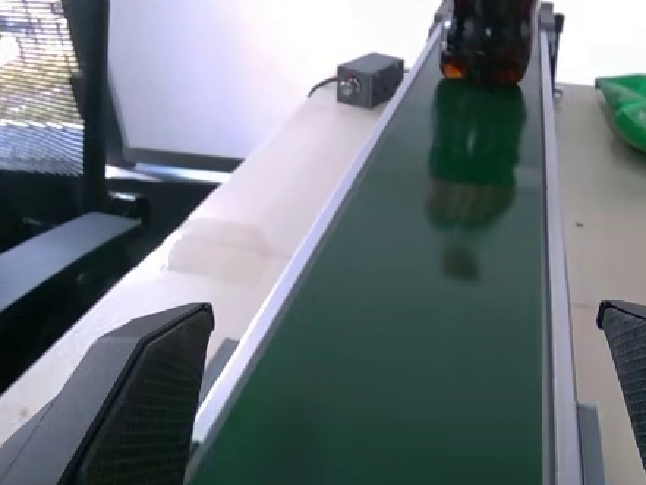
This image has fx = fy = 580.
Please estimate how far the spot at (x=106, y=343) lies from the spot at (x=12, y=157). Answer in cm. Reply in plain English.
Between the spot at (x=106, y=343) and the spot at (x=12, y=157), the distance is 79.9 cm.

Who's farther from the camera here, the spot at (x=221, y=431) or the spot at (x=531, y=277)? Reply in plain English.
Of the two, the spot at (x=221, y=431) and the spot at (x=531, y=277), the farther is the spot at (x=531, y=277).

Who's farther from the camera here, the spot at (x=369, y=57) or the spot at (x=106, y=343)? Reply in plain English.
Of the two, the spot at (x=369, y=57) and the spot at (x=106, y=343), the farther is the spot at (x=369, y=57).

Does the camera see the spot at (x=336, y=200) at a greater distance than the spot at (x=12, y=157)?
No.

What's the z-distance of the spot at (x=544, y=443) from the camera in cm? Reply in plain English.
The camera sees the spot at (x=544, y=443) at a depth of 13.4 cm.

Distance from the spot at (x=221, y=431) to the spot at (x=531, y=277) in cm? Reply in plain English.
The spot at (x=531, y=277) and the spot at (x=221, y=431) are 11.2 cm apart.

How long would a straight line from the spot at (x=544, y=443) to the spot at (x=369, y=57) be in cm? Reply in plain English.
Between the spot at (x=544, y=443) and the spot at (x=369, y=57), the distance is 49.2 cm.

